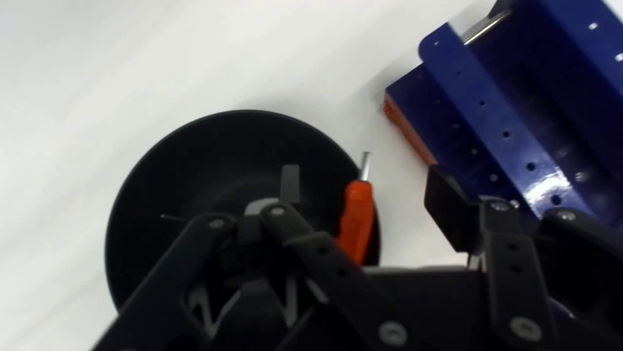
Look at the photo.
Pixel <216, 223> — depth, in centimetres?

11.3 centimetres

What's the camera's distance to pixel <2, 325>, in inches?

12.1 inches

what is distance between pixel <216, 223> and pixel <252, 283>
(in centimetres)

2.4 centimetres

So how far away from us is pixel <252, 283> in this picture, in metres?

0.119 metres

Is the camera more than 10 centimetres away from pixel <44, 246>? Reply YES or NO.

YES

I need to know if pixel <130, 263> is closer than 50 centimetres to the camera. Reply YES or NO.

YES

